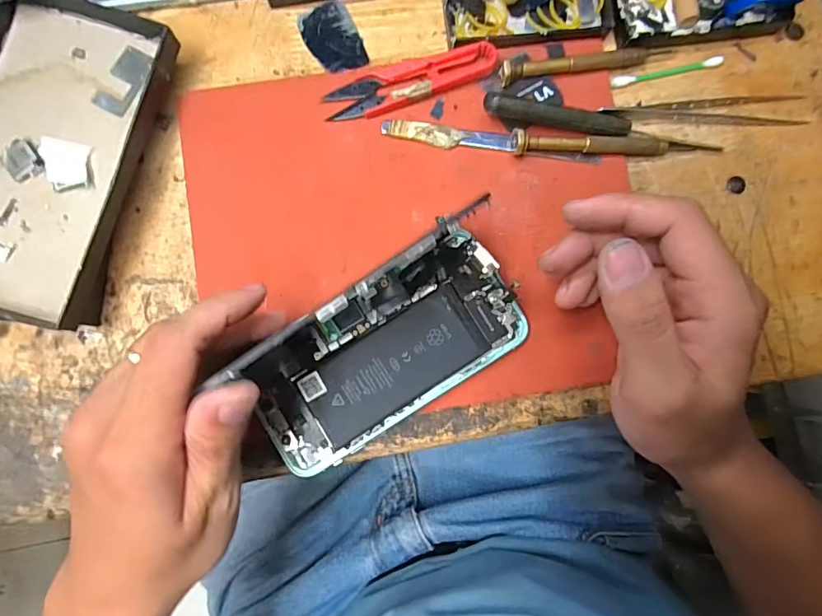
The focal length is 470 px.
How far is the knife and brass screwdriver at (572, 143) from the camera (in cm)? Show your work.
Edges: (380, 133), (718, 152)
True size across the line of sight ≈ 19.4 cm
Apparent size = √((718 − 380)² + (152 − 133)²) = 339 px
Distance from the camera = focal length × true size / apparent size = 470 × 19.4 / 339 = 26.9 cm
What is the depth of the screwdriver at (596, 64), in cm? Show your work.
Edges: (498, 77), (672, 49)
True size across the line of sight ≈ 10.3 cm
Apparent size = √((672 − 498)² + (77 − 49)²) = 176 px
Distance from the camera = focal length × true size / apparent size = 470 × 10.3 / 176 = 27.5 cm
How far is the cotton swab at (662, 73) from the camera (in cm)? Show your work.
Edges: (610, 83), (724, 60)
True size across the line of sight ≈ 6.9 cm
Apparent size = √((724 − 610)² + (83 − 60)²) = 116 px
Distance from the camera = focal length × true size / apparent size = 470 × 6.9 / 116 = 28.0 cm
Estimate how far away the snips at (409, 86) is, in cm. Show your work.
Edges: (327, 118), (498, 55)
True size across the line of sight ≈ 10.5 cm
Apparent size = √((498 − 327)² + (118 − 55)²) = 182 px
Distance from the camera = focal length × true size / apparent size = 470 × 10.5 / 182 = 27.1 cm
